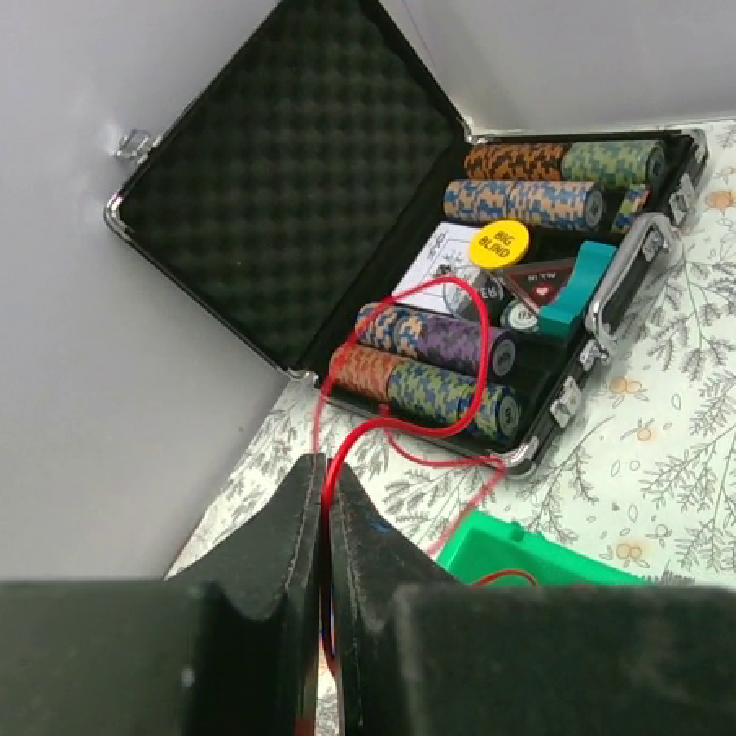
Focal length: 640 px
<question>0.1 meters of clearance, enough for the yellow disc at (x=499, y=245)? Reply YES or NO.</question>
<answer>YES</answer>
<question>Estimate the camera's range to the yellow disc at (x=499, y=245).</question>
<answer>0.521 meters</answer>
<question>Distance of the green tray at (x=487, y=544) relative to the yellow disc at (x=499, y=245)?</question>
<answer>0.277 meters</answer>
